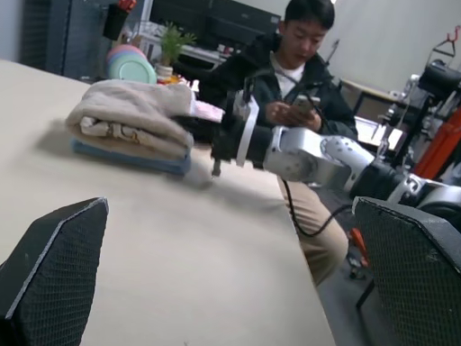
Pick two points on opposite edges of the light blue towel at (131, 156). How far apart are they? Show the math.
True span ≈ 15.3 cm
Endpoints: (73, 150), (190, 164)
Apparent span = √((190 - 73)² + (164 - 150)²) = 118 px
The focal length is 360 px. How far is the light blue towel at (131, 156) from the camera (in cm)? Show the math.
Depth = focal length × true span / apparent span = 360 × 15.3 / 118 = 46.7 cm
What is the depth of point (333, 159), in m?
0.431
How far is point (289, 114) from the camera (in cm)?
92.4
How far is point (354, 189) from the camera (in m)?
0.425
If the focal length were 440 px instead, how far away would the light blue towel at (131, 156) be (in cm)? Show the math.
Depth = focal length × true span / apparent span = 440 × 15.3 / 118 = 57.1 cm
